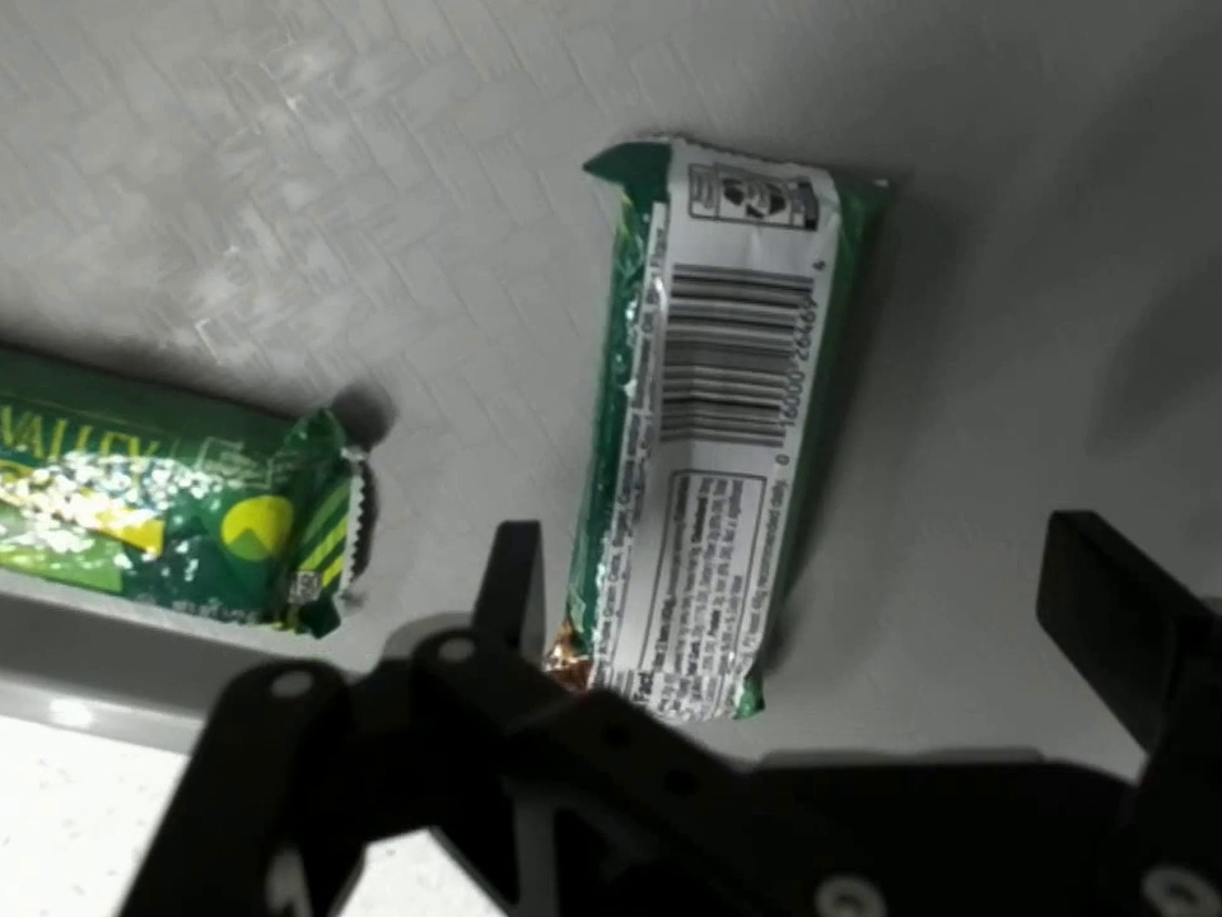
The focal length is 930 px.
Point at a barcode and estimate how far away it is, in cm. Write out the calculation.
Pixel: (737, 310)
Opposite edges: (725, 442), (743, 269)
Size in pixels = √((743 - 725)² + (442 - 269)²) = 174 px
Real size ≈ 3.1 cm
Distance = focal length · real size / size in pixels = 930 · 3.1 / 174 = 16.6 cm
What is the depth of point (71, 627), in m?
0.206
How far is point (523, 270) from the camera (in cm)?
18.2
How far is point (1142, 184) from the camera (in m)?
0.177
